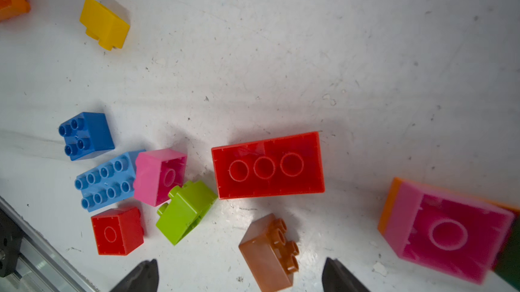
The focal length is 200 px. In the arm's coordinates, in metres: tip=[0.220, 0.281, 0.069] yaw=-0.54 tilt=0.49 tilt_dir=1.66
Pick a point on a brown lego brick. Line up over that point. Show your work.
Brown lego brick: at (270, 253)
Where the gripper would land: (253, 247)
Error right in the image ≈ 0.010 m
Error up in the image ≈ -0.002 m
Image right, in the arm's axes = (cos(yaw), sin(yaw)) = (cos(-0.54), sin(-0.54)) = (0.858, -0.514)
Image up, in the arm's axes = (-sin(yaw), cos(yaw)) = (0.514, 0.858)
Move = error right × image right + error up × image up = 0.010 × (0.858, -0.514) + (-0.002) × (0.514, 0.858) = (0.008, -0.007) m
Goal = tip + move = (0.220, 0.281) + (0.008, -0.007) = (0.228, 0.274) m
Length of the move = √(0.008² + (-0.007)²) = 0.011 m
Lined up before moving (within 0.02 m)? 0.011 < 0.02, so yes
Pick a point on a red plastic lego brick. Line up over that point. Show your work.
Red plastic lego brick: at (272, 167)
Where the gripper would land: (253, 247)
Error right in the image ≈ 0.009 m
Error up in the image ≈ 0.043 m
Image right, in the arm's axes = (cos(yaw), sin(yaw)) = (cos(-0.54), sin(-0.54)) = (0.858, -0.514)
Image up, in the arm's axes = (-sin(yaw), cos(yaw)) = (0.514, 0.858)
Move = error right × image right + error up × image up = 0.009 × (0.858, -0.514) + 0.043 × (0.514, 0.858) = (0.030, 0.032) m
Goal = tip + move = (0.220, 0.281) + (0.030, 0.032) = (0.250, 0.313) m
Length of the move = √(0.030² + 0.032²) = 0.044 m
Lined up before moving (within 0.02 m)? 0.044 ≥ 0.02, so no
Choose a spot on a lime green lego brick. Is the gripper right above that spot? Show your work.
Lime green lego brick: at (182, 214)
Where the gripper would land: (253, 247)
Error right in the image ≈ -0.046 m
Error up in the image ≈ 0.013 m
Image right, in the arm's axes = (cos(yaw), sin(yaw)) = (cos(-0.54), sin(-0.54)) = (0.858, -0.514)
Image up, in the arm's axes = (-sin(yaw), cos(yaw)) = (0.514, 0.858)
Move = error right × image right + error up × image up = -0.046 × (0.858, -0.514) + 0.013 × (0.514, 0.858) = (-0.033, 0.035) m
Goal = tip + move = (0.220, 0.281) + (-0.033, 0.035) = (0.187, 0.316) m
Length of the move = √((-0.033)² + 0.035²) = 0.048 m
Lined up (within 0.02 m)? 0.048 ≥ 0.02, so no
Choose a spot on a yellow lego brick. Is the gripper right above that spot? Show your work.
Yellow lego brick: at (108, 29)
Where the gripper would land: (253, 247)
Error right in the image ≈ -0.116 m
Error up in the image ≈ 0.133 m
Image right, in the arm's axes = (cos(yaw), sin(yaw)) = (cos(-0.54), sin(-0.54)) = (0.858, -0.514)
Image up, in the arm's axes = (-sin(yaw), cos(yaw)) = (0.514, 0.858)
Move = error right × image right + error up × image up = -0.116 × (0.858, -0.514) + 0.133 × (0.514, 0.858) = (-0.031, 0.174) m
Goal = tip + move = (0.220, 0.281) + (-0.031, 0.174) = (0.189, 0.455) m
Length of the move = √((-0.031)² + 0.174²) = 0.177 m
Lined up (within 0.02 m)? 0.177 ≥ 0.02, so no
